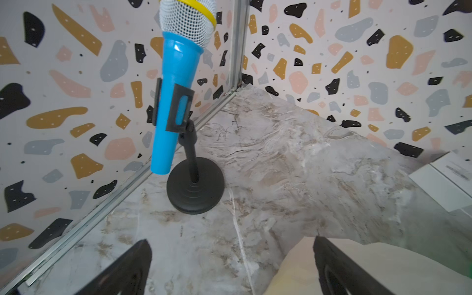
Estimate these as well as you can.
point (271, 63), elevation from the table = 7.6 centimeters
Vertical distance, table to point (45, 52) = 20.7 centimeters
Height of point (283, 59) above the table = 9.6 centimeters
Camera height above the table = 31.4 centimeters
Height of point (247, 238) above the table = 0.0 centimeters
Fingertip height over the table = 20.8 centimeters
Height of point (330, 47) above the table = 15.6 centimeters
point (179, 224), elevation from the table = 0.0 centimeters
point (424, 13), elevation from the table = 24.0 centimeters
